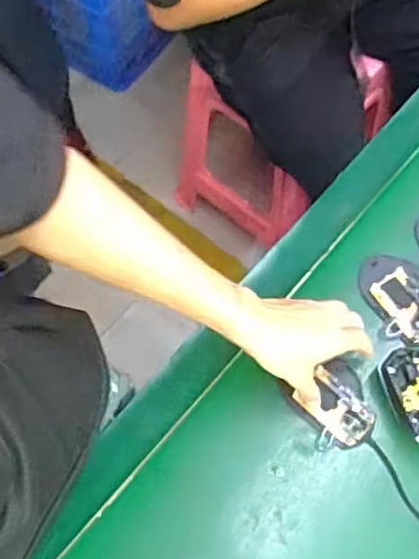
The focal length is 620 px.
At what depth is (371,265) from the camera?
673 mm

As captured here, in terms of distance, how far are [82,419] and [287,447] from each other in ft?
0.702

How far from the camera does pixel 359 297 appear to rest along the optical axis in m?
0.670

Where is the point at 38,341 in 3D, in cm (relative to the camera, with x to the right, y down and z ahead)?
(-12.3, 4.7, 46.5)

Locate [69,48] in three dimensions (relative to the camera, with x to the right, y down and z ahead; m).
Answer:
(-0.334, -0.551, 1.614)

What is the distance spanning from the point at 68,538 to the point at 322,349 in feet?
0.983

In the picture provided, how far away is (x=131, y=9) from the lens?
1491 millimetres

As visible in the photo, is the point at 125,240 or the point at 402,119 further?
the point at 402,119

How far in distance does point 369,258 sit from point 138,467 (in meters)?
0.331

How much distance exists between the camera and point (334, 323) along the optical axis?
0.570 metres

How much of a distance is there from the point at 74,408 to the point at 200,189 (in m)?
0.978

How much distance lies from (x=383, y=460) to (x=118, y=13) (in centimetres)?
125.6

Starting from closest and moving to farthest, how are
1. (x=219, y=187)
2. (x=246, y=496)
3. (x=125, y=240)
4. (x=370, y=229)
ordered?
(x=125, y=240), (x=246, y=496), (x=370, y=229), (x=219, y=187)

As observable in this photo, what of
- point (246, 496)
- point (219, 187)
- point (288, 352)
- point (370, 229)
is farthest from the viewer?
point (219, 187)

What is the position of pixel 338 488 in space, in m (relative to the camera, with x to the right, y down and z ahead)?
(0.128, 0.207, 0.590)

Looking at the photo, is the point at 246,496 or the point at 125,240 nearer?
the point at 125,240

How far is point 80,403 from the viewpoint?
49.1cm

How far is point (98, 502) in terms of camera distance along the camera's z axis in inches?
23.56

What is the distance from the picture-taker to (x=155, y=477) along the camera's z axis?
0.610 m

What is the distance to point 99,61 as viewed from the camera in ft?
5.352

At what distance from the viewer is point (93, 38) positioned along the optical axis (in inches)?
62.16

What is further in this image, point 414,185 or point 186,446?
point 414,185

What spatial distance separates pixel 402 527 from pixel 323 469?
9.5cm
